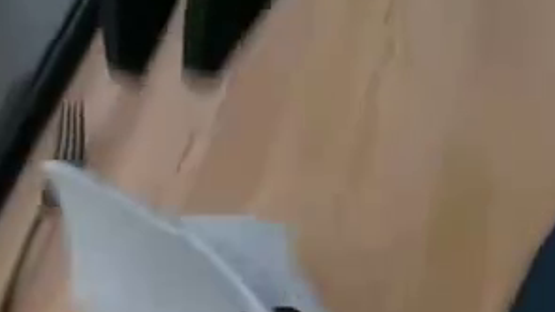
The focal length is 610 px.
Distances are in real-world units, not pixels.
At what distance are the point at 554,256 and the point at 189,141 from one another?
0.199 m

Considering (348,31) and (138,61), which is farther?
(348,31)

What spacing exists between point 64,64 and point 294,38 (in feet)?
0.581

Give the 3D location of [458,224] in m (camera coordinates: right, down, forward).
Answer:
(0.073, 0.029, 0.257)

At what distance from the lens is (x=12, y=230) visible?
0.363 m

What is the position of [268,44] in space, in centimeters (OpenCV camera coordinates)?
(-0.7, -6.5, 37.5)

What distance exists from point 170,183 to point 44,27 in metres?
2.073

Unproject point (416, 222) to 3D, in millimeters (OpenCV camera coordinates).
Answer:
(58, 29, 265)

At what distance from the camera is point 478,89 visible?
29.6 centimetres

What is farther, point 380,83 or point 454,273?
point 380,83

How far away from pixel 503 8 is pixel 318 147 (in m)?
0.112

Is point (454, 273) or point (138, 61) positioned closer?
point (138, 61)

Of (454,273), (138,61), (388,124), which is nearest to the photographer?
(138,61)

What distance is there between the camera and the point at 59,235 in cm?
34.5

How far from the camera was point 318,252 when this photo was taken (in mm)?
273

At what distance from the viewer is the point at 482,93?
29.4 cm

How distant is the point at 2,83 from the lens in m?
2.081

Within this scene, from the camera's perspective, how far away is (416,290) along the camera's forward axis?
246 mm

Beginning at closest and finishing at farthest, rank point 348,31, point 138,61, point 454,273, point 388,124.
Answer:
point 138,61
point 454,273
point 388,124
point 348,31

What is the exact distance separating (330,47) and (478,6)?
0.252 ft

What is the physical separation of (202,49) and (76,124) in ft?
0.844

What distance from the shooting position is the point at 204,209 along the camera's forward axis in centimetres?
31.5

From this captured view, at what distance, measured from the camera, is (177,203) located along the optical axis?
12.81 inches
